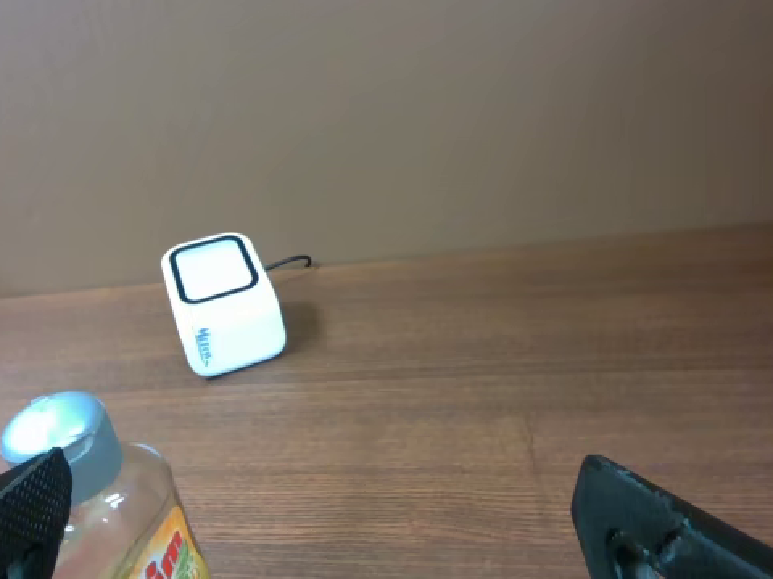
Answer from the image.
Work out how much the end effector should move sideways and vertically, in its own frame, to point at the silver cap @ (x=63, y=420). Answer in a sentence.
It's 8.0 cm to the left and 3.2 cm down in the gripper's frame.
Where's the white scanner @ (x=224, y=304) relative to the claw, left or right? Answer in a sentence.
To center on the white scanner @ (x=224, y=304), the arm must translate left.
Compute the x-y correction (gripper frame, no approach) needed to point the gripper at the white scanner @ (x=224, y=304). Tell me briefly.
Shift 8.6 cm to the left and 12.9 cm down.
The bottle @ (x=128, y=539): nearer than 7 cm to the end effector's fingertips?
No
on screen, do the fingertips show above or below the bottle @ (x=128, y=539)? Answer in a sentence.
The fingertips appear above the bottle @ (x=128, y=539) in the image.
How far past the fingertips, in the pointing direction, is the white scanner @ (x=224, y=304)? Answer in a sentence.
Counting only the direction the gripper points, the white scanner @ (x=224, y=304) is ahead of the jaw tips by 33.2 cm.
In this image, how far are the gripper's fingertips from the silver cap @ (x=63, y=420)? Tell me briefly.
The silver cap @ (x=63, y=420) sits 10.3 cm from the gripper's fingertips.
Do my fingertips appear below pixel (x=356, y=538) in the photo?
No.
